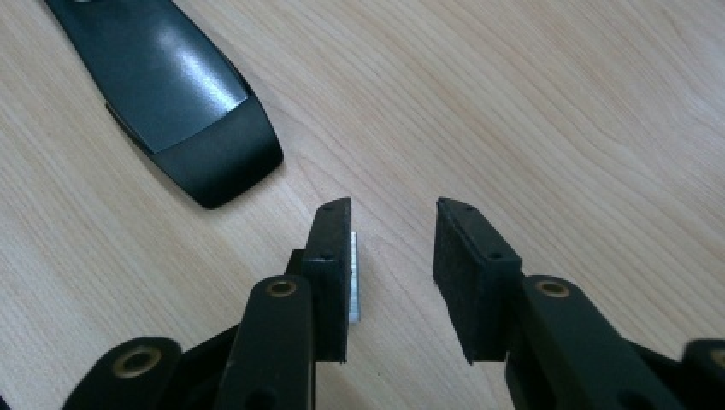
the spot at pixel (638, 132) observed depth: 191 millimetres
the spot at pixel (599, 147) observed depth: 185 millimetres
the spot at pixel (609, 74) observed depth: 198 millimetres
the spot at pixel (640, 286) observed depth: 168 millimetres
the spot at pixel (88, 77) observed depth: 158 millimetres
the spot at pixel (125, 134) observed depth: 154 millimetres
